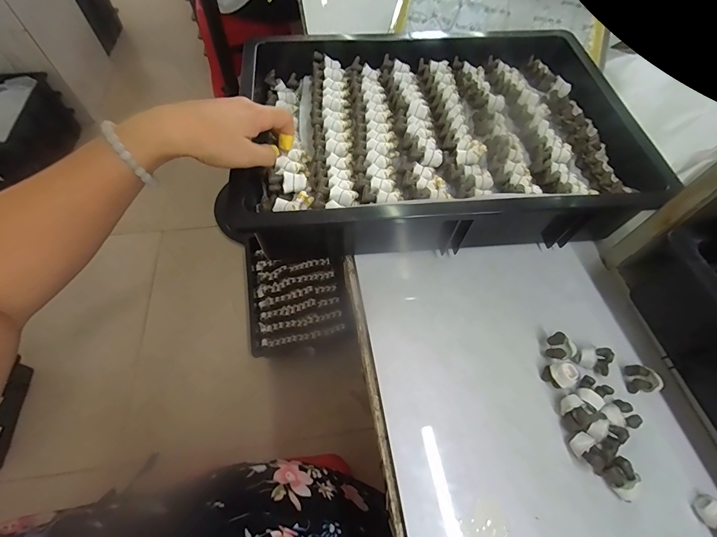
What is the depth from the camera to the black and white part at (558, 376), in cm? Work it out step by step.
Opposite edges: (541, 374), (580, 374)
Actual size across the view ≈ 3.7 cm
Size in pixels = 580 - 541 = 39 px
Focal length ≈ 350 px
Depth = focal length × actual size / size in pixels = 350 × 3.7 / 39 = 33.2 cm
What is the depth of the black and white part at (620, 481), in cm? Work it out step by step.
Opposite edges: (604, 467), (635, 497)
Actual size across the view ≈ 3.6 cm
Size in pixels = √((635 - 604)² + (497 - 467)²) = 43 px
Depth = focal length × actual size / size in pixels = 350 × 3.6 / 43 = 29.3 cm
